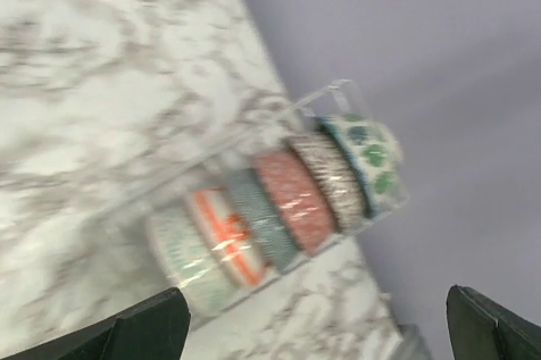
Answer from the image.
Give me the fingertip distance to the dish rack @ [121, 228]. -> The fingertips are 39.2 cm from the dish rack.
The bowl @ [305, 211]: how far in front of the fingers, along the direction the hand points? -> Roughly 19.8 cm.
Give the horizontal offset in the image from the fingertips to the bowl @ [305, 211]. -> Should be 2.1 cm to the left.
